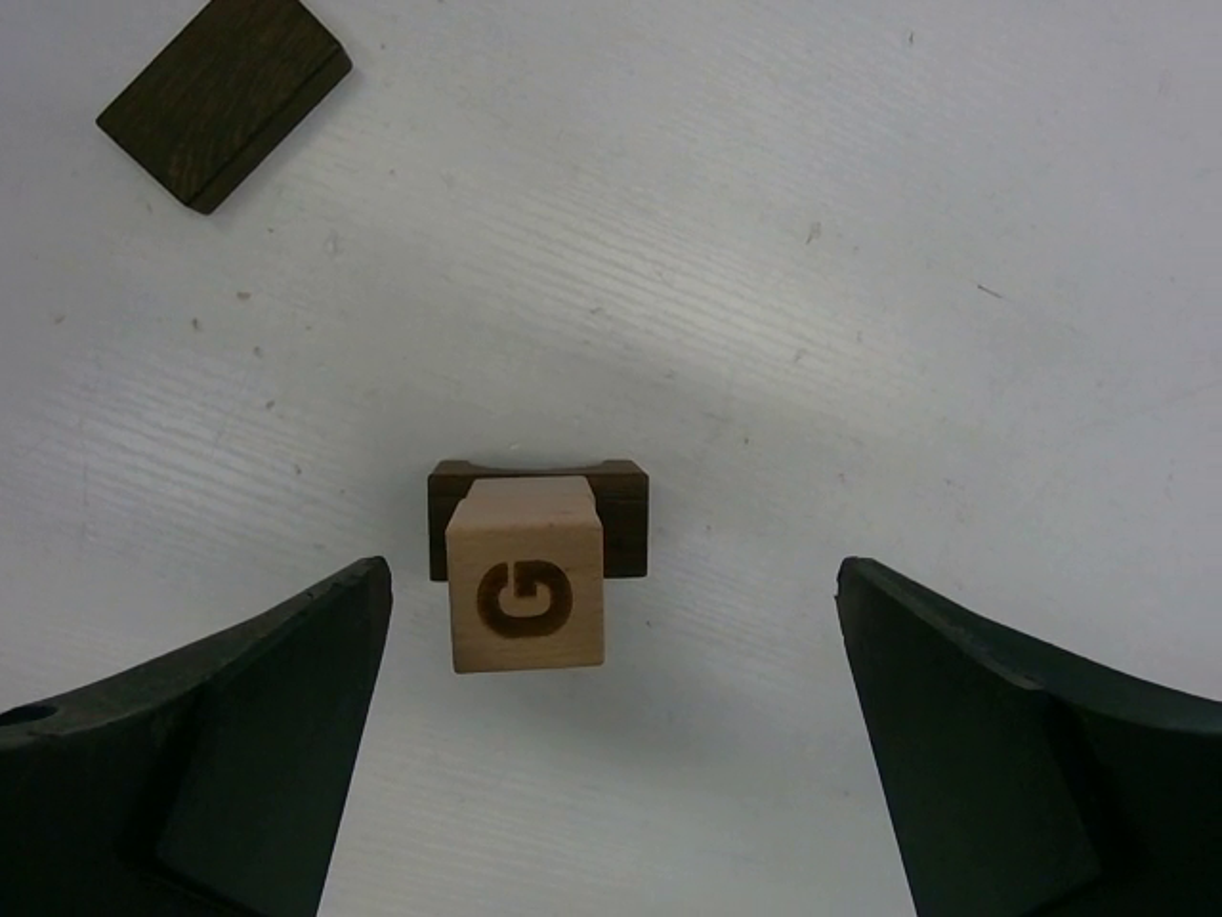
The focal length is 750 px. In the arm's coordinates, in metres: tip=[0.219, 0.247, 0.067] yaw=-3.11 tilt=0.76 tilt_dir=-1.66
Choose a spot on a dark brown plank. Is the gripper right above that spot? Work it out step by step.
Dark brown plank: pixel (617, 482)
Where the gripper would land: (598, 512)
Error right in the picture ≈ 0.005 m
Error up in the picture ≈ 0.008 m
Picture right, in the arm's axes = (cos(yaw), sin(yaw)) = (cos(-3.11), sin(-3.11)) = (-1.000, -0.032)
Picture up, in the arm's axes = (-sin(yaw), cos(yaw)) = (0.032, -1.000)
Move = error right × picture right + error up × picture up = 0.005 × (-1.000, -0.032) + 0.008 × (0.032, -1.000) = (-0.005, -0.008) m
Goal = tip + move = (0.219, 0.247) + (-0.005, -0.008) = (0.214, 0.239) m
Distance to move = √((-0.005)² + (-0.008)²) = 0.009 m
Lined up (within 0.02 m)? 0.009 < 0.02, so yes
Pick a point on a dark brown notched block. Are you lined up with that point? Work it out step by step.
Dark brown notched block: pixel (239, 77)
Where the gripper would land: (598, 512)
Error right in the picture ≈ -0.091 m
Error up in the picture ≈ 0.114 m
Picture right, in the arm's axes = (cos(yaw), sin(yaw)) = (cos(-3.11), sin(-3.11)) = (-1.000, -0.032)
Picture up, in the arm's axes = (-sin(yaw), cos(yaw)) = (0.032, -1.000)
Move = error right × picture right + error up × picture up = -0.091 × (-1.000, -0.032) + 0.114 × (0.032, -1.000) = (0.095, -0.111) m
Goal = tip + move = (0.219, 0.247) + (0.095, -0.111) = (0.314, 0.136) m
Distance to move = √(0.095² + (-0.111)²) = 0.146 m
Lined up (within 0.02 m)? 0.146 ≥ 0.02, so no
